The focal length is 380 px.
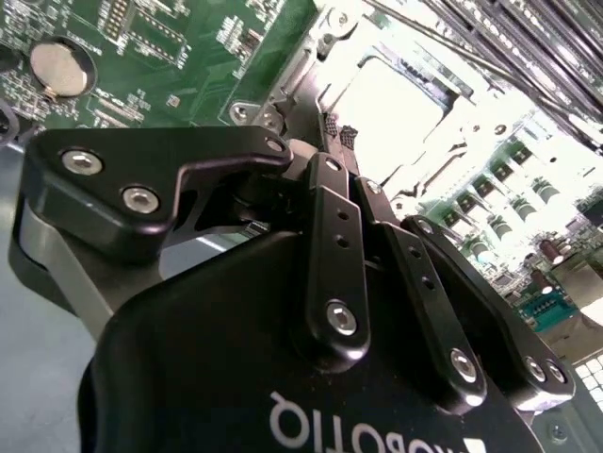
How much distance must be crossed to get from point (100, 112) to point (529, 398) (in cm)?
17.8

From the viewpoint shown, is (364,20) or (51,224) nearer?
(51,224)

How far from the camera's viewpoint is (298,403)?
0.198 ft

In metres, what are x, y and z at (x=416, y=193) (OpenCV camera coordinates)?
(0.054, -0.014, 0.172)

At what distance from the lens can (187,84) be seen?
0.488 feet

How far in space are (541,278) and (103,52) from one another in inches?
9.28

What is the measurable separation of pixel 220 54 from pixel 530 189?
151mm

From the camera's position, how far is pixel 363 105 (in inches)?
5.71

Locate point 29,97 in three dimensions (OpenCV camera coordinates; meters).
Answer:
(-0.112, -0.053, 0.153)

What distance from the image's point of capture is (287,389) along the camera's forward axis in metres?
0.062

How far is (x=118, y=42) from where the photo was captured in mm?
140

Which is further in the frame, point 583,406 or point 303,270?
point 583,406

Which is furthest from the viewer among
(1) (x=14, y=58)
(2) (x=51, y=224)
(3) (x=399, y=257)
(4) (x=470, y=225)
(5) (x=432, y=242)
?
(4) (x=470, y=225)

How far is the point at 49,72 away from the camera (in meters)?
0.141

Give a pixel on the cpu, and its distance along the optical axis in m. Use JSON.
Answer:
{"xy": [396, 105], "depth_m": 0.145}

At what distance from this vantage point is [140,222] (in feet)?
0.233

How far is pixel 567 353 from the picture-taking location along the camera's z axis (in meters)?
0.201

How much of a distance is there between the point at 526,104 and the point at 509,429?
0.128 meters
